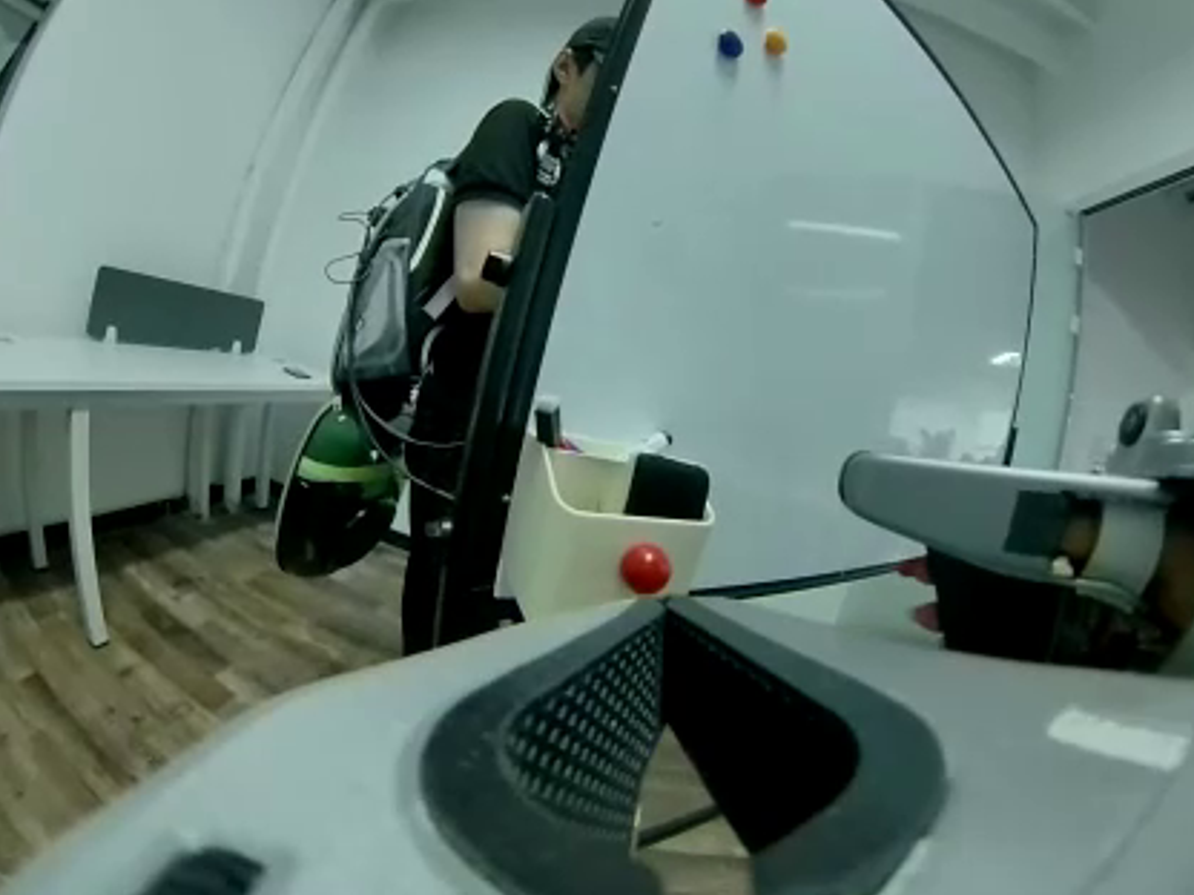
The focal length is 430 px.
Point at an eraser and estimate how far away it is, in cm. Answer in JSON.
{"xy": [667, 489], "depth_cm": 28.6}
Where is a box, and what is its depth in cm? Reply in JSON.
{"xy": [561, 534], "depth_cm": 23.8}
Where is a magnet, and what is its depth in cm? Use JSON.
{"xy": [641, 569], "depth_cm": 24.3}
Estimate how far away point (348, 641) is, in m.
1.164
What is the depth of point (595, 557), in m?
0.245
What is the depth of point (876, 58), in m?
0.482
